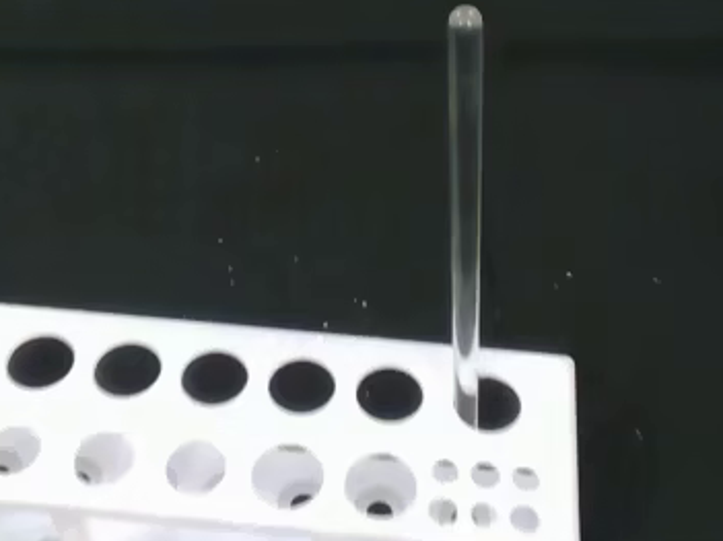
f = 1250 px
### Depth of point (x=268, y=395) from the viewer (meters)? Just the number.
0.405

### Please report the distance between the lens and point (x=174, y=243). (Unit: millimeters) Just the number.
555

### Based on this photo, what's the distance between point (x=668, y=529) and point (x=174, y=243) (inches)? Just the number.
9.4

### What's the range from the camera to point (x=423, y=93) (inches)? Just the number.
24.3

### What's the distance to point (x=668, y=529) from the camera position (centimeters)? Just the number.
48.0

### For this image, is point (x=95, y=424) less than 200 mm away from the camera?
no

